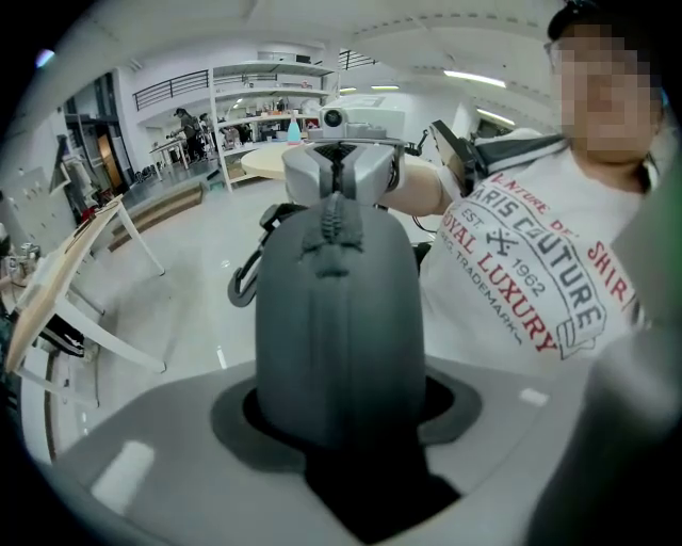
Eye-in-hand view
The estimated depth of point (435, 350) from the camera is 22.2 centimetres.
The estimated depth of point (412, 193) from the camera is 28.2 centimetres.
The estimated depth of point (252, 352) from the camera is 79.7 centimetres.
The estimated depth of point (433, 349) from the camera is 22.6 centimetres.
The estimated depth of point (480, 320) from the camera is 16.2 centimetres.
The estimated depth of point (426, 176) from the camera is 27.5 centimetres.
